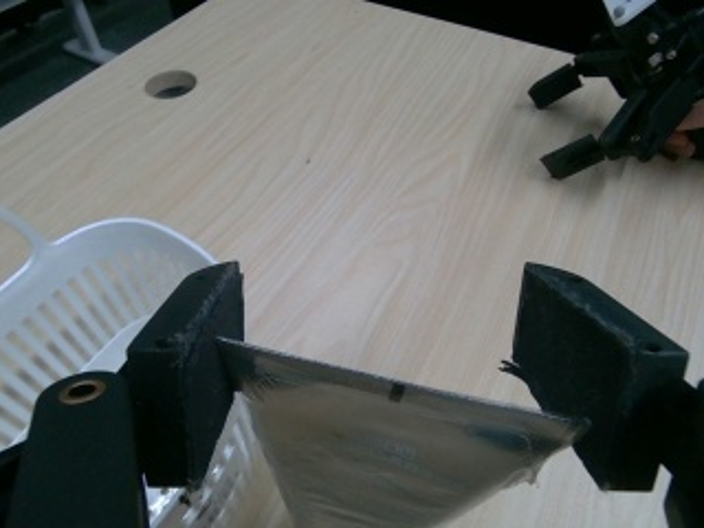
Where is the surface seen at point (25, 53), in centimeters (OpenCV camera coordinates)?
(-120.6, -77.6, 171.5)

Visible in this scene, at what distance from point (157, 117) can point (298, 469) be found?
0.409 meters

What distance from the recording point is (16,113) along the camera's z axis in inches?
59.19

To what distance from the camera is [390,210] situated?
36.0 cm

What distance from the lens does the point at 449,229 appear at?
1.147 ft

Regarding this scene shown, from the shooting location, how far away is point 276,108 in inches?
17.17

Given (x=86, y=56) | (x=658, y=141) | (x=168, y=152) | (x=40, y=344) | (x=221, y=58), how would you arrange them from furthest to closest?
(x=86, y=56)
(x=221, y=58)
(x=168, y=152)
(x=658, y=141)
(x=40, y=344)

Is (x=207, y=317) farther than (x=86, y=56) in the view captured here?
No

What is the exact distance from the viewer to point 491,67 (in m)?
0.488

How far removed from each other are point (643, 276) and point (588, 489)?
156 mm

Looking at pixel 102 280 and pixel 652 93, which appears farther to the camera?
pixel 652 93

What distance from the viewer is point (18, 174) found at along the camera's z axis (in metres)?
0.375

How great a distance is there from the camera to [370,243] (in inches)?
13.38

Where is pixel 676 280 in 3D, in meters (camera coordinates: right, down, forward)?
(0.220, 0.011, 0.328)

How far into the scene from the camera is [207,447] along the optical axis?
7.7cm

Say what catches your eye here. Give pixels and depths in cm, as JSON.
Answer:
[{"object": "white slotted basket", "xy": [7, 339], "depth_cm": 19.6}, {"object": "flat silvery foil packet", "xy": [379, 441], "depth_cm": 7.7}]

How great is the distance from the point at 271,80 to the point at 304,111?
0.203ft

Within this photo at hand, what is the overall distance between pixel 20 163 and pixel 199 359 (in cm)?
41.0
